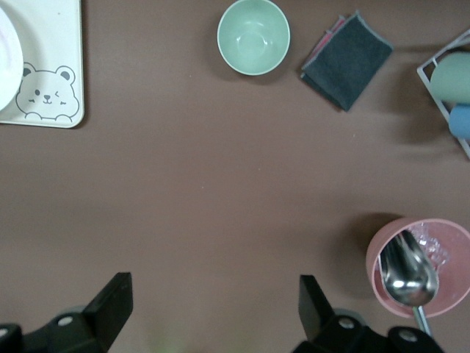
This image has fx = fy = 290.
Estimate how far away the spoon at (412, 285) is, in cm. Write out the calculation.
Actual size ≈ 9.4 cm
Edges: (393, 298), (436, 270)
Apparent size = sqrt((436 - 393)^2 + (298 - 270)^2) = 51 px
Distance = focal length * actual size / apparent size = 290 * 9.4 / 51 = 53.5 cm
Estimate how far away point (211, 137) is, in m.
0.55
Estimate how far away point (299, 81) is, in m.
0.53
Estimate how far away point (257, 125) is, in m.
0.54
